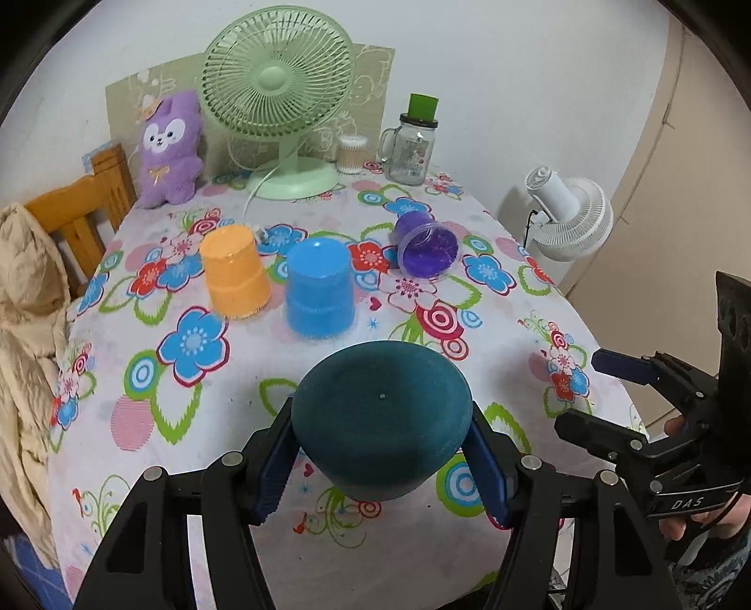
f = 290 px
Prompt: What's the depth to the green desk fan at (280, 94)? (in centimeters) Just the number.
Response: 25.9

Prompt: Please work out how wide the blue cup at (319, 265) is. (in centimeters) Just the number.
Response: 5.7

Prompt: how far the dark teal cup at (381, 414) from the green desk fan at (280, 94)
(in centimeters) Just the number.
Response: 38.6

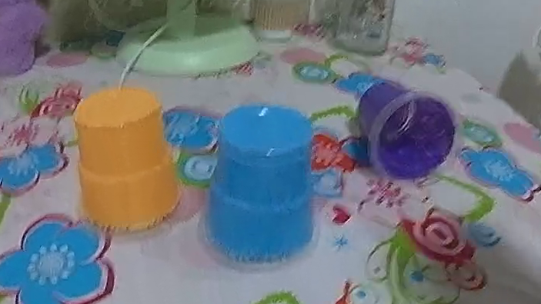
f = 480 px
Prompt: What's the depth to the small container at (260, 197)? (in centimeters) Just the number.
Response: 25.5

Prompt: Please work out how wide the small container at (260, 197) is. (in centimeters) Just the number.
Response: 5.6

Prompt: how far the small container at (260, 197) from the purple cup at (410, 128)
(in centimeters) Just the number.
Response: 17.4

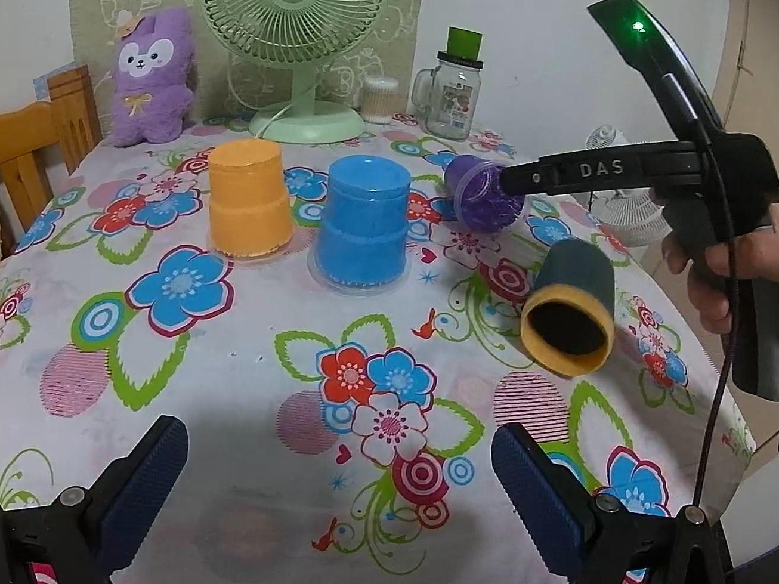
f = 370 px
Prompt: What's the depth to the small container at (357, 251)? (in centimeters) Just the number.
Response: 23.4

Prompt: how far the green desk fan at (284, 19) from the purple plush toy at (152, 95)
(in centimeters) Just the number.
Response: 23.1

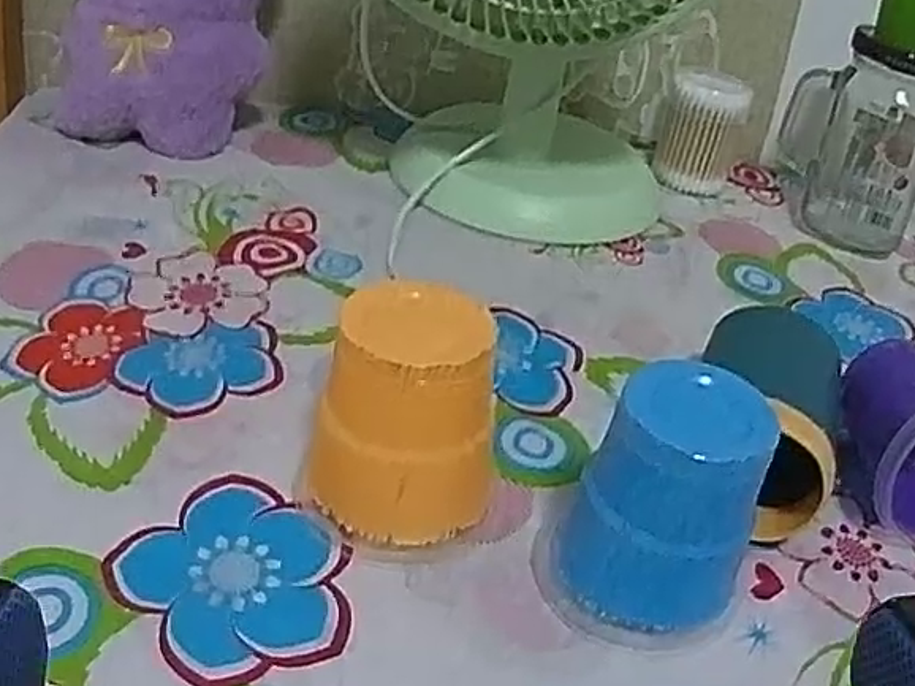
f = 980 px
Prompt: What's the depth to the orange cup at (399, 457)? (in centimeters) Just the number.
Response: 31.4

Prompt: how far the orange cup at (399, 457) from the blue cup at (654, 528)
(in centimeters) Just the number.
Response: 8.5

